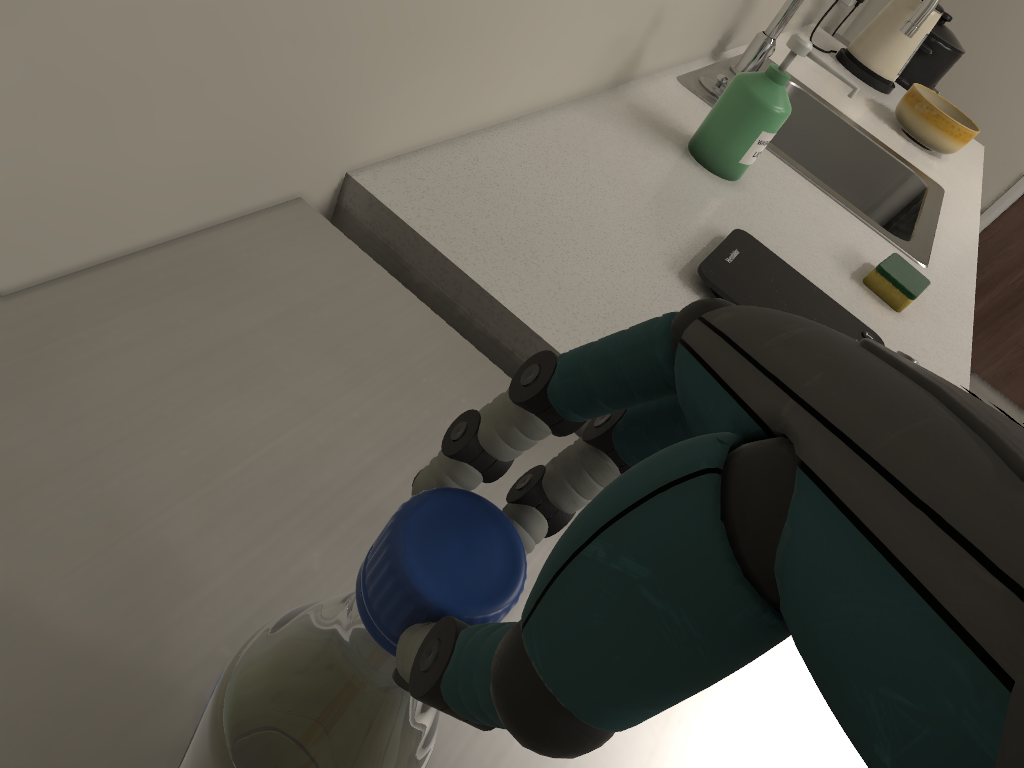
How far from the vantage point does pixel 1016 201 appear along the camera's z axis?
302.8 centimetres

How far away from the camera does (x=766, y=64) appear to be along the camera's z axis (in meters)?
1.540

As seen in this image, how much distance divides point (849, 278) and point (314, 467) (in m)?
0.806

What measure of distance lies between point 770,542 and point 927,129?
1921 mm

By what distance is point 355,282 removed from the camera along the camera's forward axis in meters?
0.541

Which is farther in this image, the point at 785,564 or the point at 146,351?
the point at 146,351

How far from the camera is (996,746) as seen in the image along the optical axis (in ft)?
0.162

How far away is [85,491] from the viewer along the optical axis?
0.356 m

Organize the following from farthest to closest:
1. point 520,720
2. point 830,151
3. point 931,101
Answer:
point 931,101
point 830,151
point 520,720

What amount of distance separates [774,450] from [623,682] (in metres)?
0.031

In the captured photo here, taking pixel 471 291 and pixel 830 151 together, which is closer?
pixel 471 291

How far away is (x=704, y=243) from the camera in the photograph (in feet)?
2.731

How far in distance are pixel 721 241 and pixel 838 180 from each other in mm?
906

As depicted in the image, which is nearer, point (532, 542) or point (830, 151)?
point (532, 542)

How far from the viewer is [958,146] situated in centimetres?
166.6

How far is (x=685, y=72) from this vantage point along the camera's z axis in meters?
1.243

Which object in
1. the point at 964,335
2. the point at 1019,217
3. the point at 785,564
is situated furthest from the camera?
the point at 1019,217

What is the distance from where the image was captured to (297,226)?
55.3cm

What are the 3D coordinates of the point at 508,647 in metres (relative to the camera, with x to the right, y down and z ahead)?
(0.000, 0.036, 0.097)

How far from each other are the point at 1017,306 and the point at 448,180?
11.220 ft

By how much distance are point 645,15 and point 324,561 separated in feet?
2.762

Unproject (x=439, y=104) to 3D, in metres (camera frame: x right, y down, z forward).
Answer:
(-0.066, -0.256, 0.659)

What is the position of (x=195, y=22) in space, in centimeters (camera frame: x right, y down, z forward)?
(-16.9, -19.3, 38.3)
